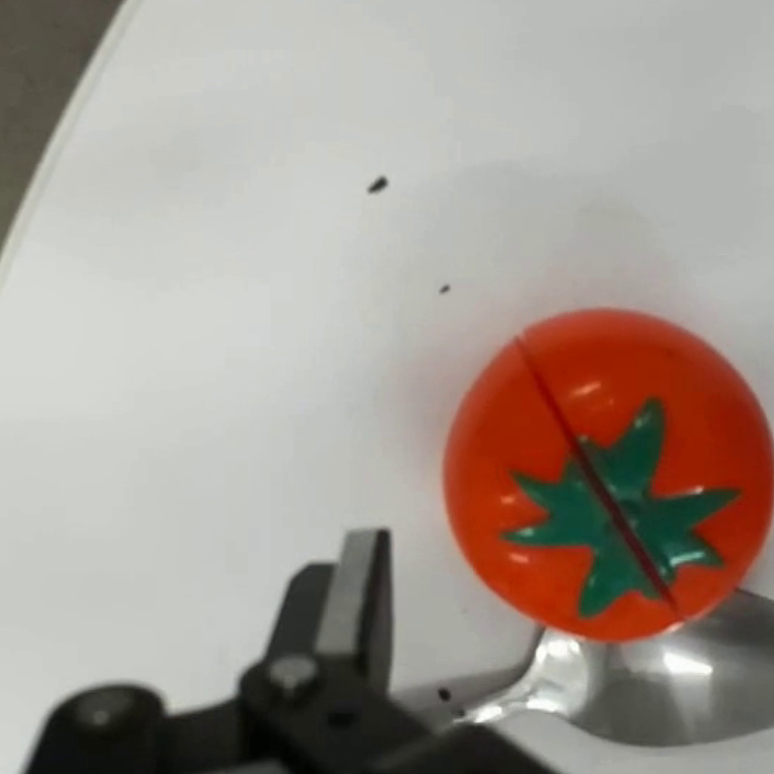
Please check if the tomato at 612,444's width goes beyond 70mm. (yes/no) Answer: No
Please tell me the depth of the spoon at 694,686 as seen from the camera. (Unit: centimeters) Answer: 21.1cm
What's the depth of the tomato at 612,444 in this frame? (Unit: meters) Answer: 0.163m
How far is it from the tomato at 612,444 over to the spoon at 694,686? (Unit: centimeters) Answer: 7.2cm
